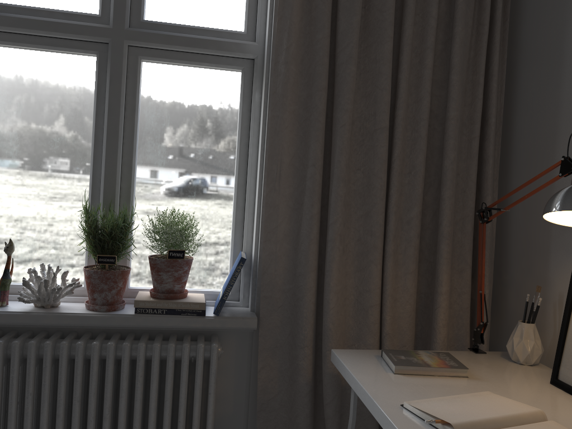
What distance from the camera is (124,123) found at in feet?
5.87

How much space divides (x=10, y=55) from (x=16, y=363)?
105 cm

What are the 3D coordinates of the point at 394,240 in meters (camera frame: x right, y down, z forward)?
(0.37, 0.10, 1.72)

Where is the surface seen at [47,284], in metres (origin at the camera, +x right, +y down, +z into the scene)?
(-0.76, 0.23, 1.58)

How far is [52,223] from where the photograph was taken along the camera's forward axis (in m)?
1.78

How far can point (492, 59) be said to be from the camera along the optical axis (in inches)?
69.8

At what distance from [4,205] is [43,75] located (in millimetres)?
485

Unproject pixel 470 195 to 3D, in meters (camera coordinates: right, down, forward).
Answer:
(0.66, -0.06, 1.77)

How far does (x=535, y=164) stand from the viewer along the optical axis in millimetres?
1672

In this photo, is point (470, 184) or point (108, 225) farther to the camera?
point (470, 184)

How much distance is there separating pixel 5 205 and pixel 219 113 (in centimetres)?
83

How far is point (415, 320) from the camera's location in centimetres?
176

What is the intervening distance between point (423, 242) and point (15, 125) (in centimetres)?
152

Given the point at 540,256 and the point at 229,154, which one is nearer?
the point at 540,256

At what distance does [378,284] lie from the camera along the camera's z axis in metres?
1.71

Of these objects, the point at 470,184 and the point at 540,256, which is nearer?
the point at 540,256

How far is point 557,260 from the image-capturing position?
5.07ft

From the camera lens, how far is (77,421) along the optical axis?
1.58 meters

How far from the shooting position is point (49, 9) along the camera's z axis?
5.71ft

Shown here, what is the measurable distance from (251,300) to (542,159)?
1.10 meters

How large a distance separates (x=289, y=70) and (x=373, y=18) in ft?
1.16
